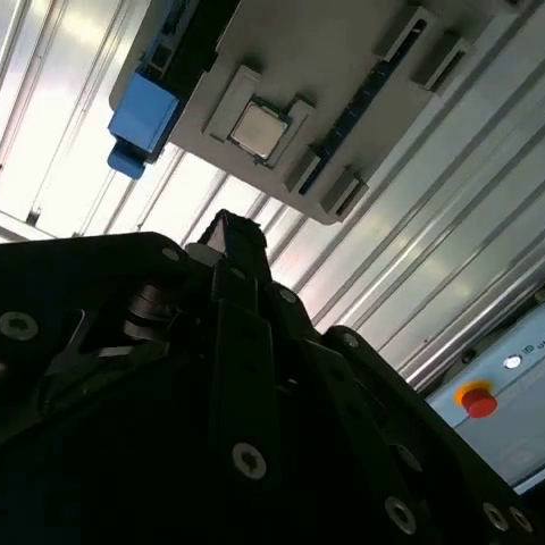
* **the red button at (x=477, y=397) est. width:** 0.032 metres.
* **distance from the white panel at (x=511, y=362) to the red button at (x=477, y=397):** 0.046 metres.
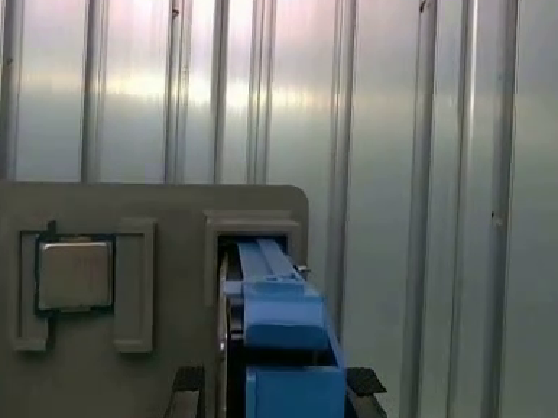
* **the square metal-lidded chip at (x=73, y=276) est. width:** 0.032 metres.
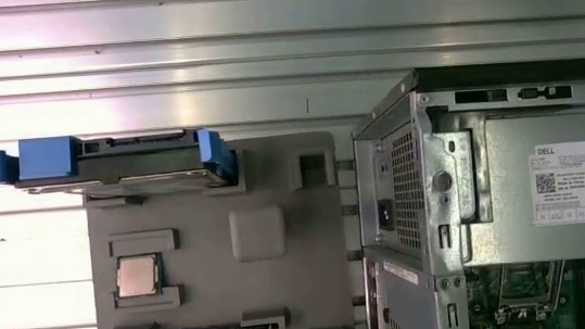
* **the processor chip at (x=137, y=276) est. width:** 0.033 metres.
